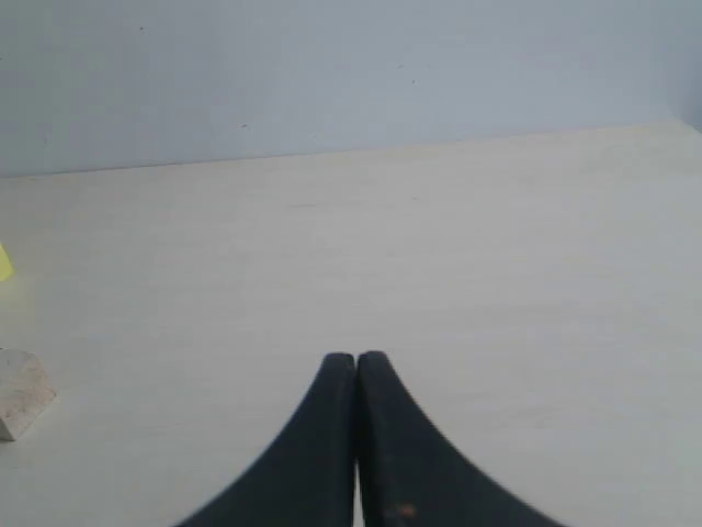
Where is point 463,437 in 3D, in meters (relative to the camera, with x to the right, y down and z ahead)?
(0.067, 0.114, 0.319)

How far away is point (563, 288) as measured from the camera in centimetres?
42.6

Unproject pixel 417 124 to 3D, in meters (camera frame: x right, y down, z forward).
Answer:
(0.085, -0.148, 0.675)

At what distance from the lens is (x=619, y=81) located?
65.1cm

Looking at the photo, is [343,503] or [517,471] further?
[517,471]

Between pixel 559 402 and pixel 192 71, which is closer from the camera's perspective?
pixel 559 402

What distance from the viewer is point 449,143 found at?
2.255 ft

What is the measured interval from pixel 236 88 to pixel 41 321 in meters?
0.341

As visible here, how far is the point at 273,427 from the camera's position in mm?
337

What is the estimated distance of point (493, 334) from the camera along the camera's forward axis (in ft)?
1.278

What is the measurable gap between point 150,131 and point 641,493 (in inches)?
24.41

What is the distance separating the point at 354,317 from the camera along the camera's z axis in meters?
0.417

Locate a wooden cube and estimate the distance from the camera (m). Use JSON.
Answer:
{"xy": [21, 393], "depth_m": 0.342}

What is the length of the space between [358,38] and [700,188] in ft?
1.278

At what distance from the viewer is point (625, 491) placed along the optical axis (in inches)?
11.21

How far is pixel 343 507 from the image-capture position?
6.5cm

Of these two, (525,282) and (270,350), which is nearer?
(270,350)

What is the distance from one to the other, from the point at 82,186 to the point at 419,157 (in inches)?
16.13
